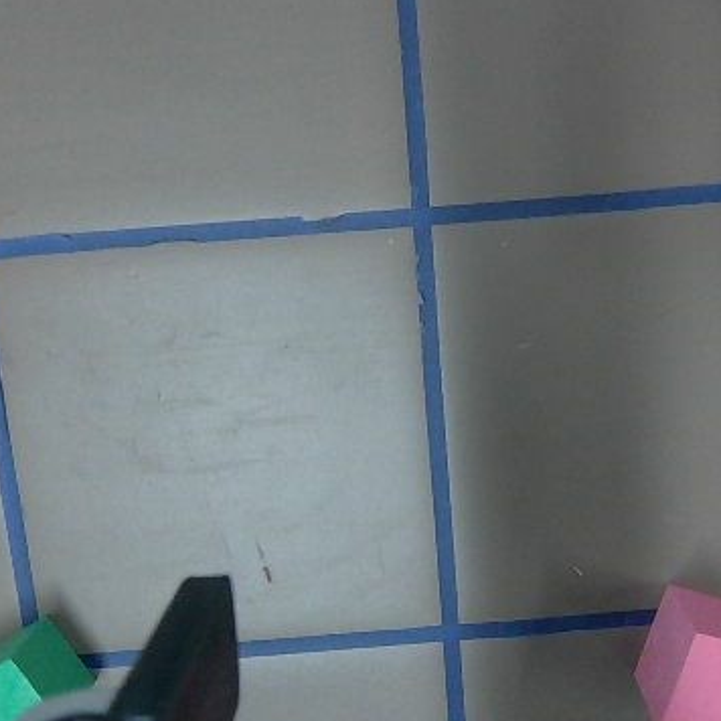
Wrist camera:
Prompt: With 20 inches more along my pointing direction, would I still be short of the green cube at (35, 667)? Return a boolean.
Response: false

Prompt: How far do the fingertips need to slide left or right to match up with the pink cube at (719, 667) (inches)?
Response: right: 5 inches

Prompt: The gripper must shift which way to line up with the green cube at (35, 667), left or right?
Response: left

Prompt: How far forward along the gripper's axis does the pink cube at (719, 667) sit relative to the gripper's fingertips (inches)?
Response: 12 inches

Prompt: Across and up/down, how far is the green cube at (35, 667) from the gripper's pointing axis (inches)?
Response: left: 9 inches and down: 8 inches

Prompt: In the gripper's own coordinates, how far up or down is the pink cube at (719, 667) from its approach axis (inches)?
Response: down: 7 inches

